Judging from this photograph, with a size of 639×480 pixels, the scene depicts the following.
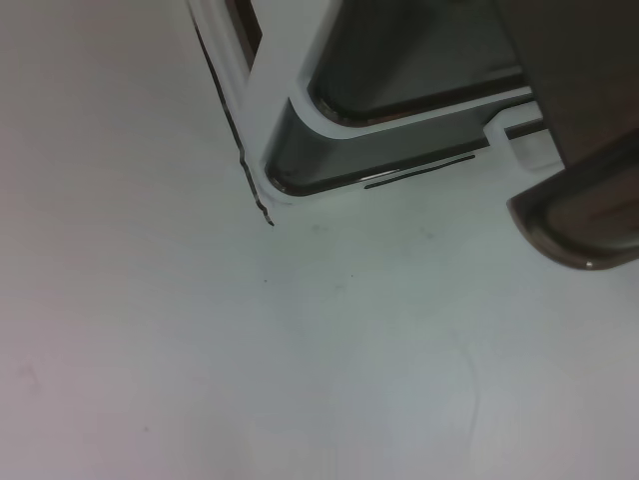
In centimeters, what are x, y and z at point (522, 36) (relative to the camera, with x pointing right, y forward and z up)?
(4.5, 13.6, 4.7)

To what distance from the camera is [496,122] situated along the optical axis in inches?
11.64

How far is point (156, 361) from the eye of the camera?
1.002ft

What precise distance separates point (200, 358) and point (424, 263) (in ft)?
0.422

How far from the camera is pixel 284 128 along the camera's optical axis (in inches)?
10.19

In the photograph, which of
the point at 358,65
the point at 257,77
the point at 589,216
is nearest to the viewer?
the point at 589,216

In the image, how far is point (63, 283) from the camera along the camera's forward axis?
0.305m

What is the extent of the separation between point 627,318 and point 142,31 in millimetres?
307

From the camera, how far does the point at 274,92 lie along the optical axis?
251mm

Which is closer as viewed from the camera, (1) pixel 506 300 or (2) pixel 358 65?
(2) pixel 358 65

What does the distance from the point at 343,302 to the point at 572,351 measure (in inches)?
5.10

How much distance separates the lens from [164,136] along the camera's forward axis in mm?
320

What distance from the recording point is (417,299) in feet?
1.081

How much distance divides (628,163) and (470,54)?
0.108 meters

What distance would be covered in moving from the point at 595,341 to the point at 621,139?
271 mm

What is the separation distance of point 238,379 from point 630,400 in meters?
0.215

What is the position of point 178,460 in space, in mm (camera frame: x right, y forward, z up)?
(-68, 297, -103)

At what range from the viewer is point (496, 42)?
192 mm

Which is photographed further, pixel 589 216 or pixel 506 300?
pixel 506 300

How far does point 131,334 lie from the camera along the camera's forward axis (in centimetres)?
30.6

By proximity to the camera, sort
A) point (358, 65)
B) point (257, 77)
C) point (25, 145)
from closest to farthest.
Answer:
point (358, 65)
point (257, 77)
point (25, 145)

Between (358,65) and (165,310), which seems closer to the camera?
(358,65)

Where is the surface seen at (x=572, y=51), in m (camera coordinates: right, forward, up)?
(0.057, 0.138, 0.044)
